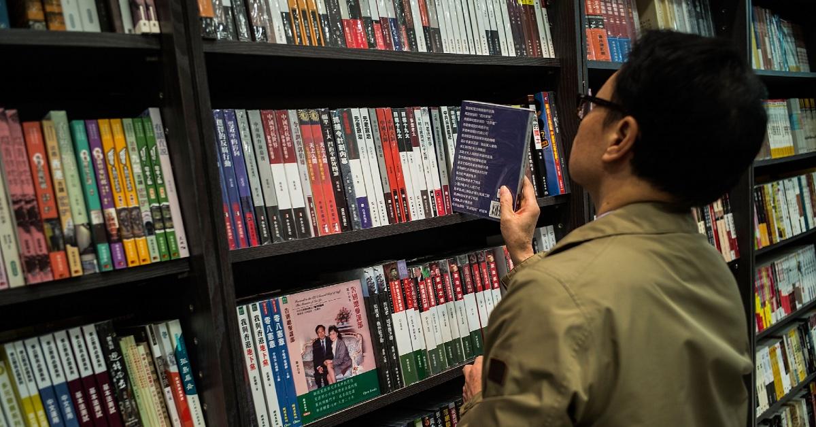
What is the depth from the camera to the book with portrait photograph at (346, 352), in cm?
119.9
